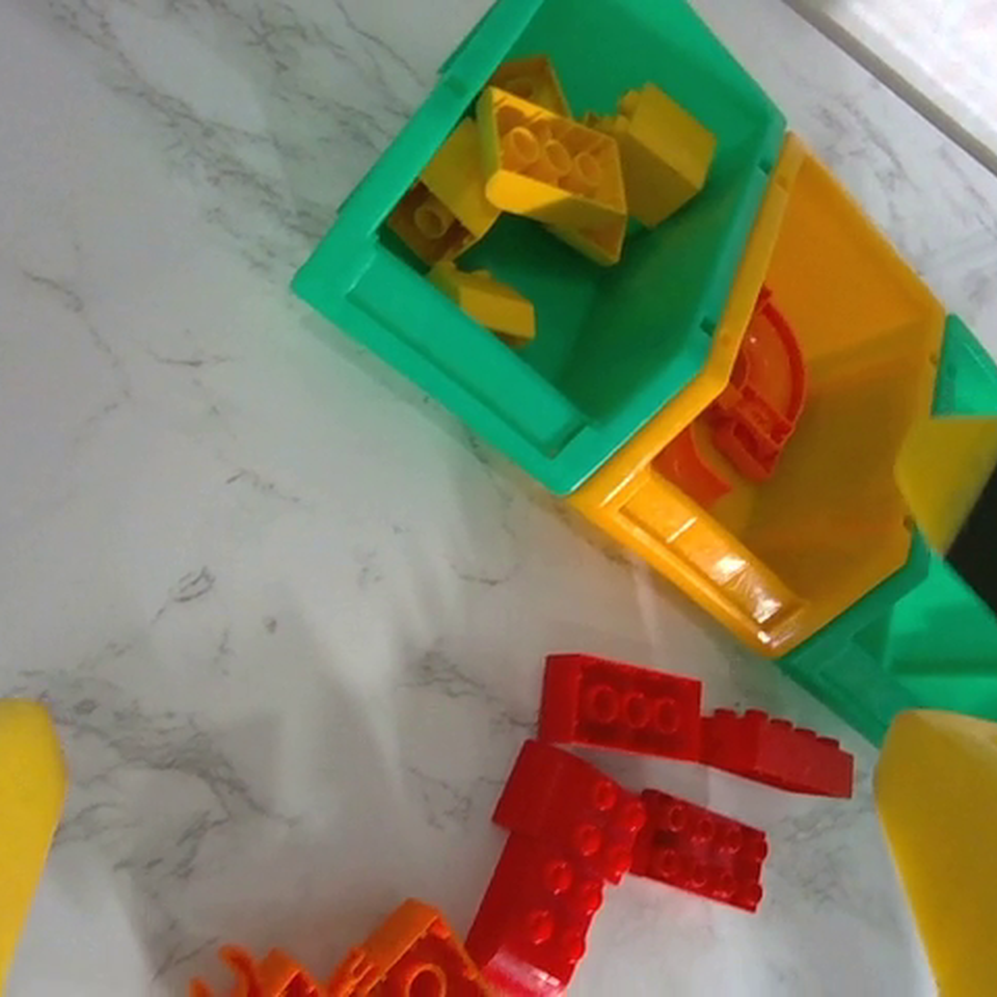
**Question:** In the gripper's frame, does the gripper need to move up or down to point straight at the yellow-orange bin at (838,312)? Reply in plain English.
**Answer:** To aim directly at the yellow-orange bin at (838,312), the end effector must shift, in its own frame, down.

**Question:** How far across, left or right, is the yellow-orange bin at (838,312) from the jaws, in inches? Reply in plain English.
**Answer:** The side offset from the fingertips to the yellow-orange bin at (838,312) works out to 6.8 inches to the right.

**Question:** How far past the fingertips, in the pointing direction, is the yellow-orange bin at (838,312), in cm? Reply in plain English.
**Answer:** Along where the gripper points, the separation between its tips and the yellow-orange bin at (838,312) is 31.0 centimeters.

